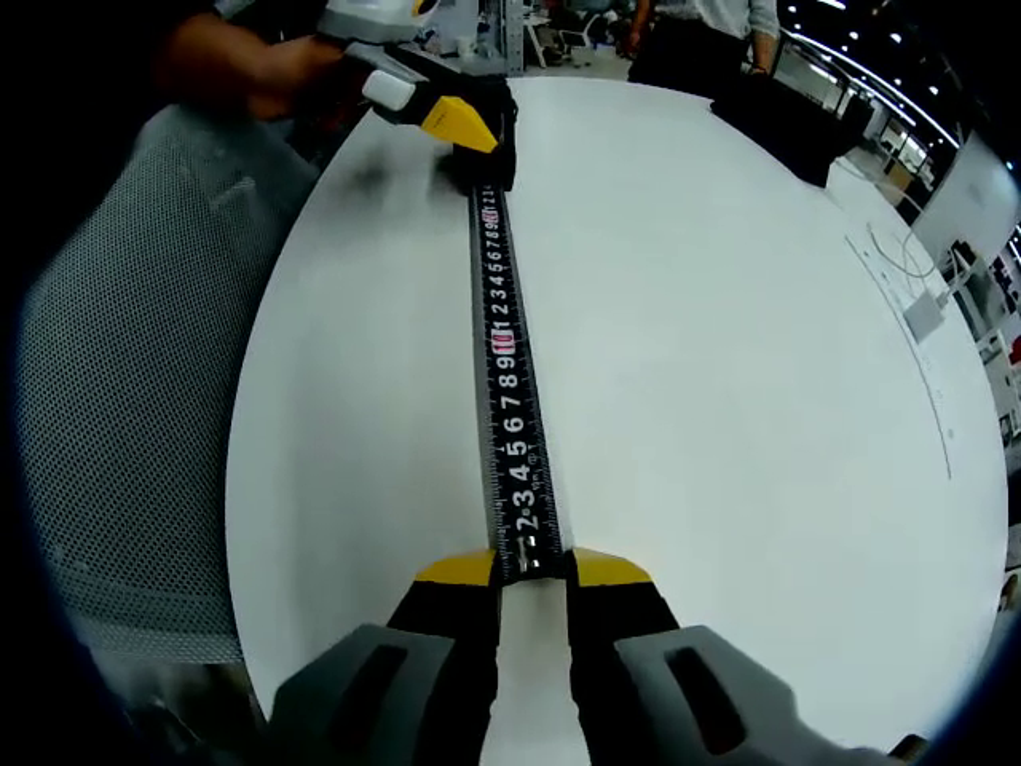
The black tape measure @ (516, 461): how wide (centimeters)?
2.5 cm or so.
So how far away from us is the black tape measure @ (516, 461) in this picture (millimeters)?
Somewhere near 130 mm.
